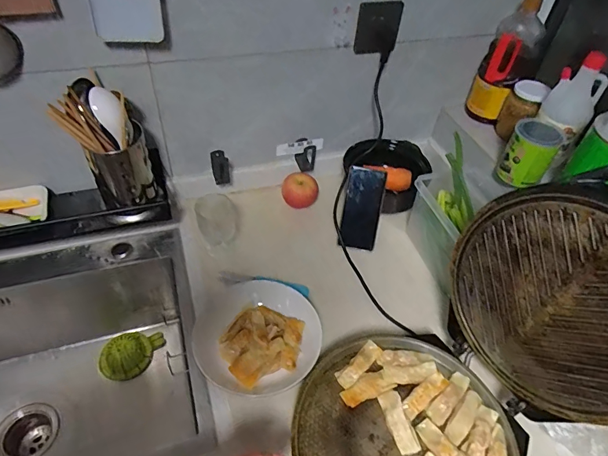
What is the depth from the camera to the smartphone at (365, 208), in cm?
85.5
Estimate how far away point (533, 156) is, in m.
0.757
